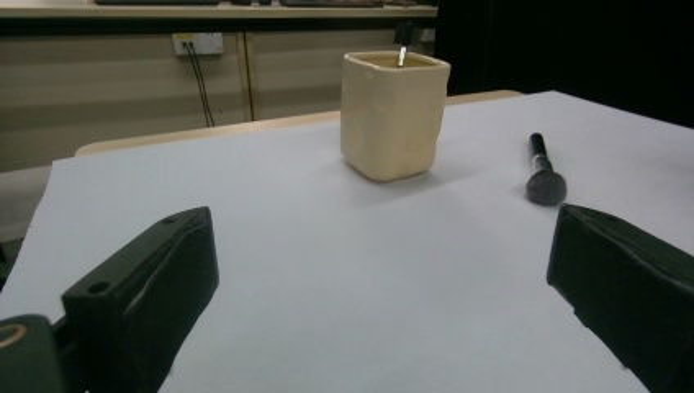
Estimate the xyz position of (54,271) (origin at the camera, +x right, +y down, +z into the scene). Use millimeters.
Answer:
(-194, 49, 233)

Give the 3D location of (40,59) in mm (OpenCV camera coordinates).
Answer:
(-957, -425, 1096)

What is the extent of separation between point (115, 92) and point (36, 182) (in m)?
0.401

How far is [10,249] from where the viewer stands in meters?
1.005

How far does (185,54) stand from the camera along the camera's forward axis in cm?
128.9

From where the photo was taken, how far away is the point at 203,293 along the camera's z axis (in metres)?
0.084

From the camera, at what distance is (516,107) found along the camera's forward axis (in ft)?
1.943

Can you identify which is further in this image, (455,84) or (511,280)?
(455,84)

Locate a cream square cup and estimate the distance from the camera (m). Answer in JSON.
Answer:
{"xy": [395, 113], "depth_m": 0.307}

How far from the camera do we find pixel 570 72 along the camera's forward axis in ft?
3.750

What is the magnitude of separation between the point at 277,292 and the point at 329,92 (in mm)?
1577

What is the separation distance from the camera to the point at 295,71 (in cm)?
156.4

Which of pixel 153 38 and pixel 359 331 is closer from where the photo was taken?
pixel 359 331

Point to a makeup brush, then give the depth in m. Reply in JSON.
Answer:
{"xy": [542, 171], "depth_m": 0.332}

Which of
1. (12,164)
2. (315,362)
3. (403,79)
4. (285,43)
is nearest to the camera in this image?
(315,362)

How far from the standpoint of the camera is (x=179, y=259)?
0.074 meters

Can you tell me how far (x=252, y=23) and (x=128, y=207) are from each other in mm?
891

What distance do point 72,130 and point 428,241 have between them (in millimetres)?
1415

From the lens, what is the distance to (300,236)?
273 millimetres
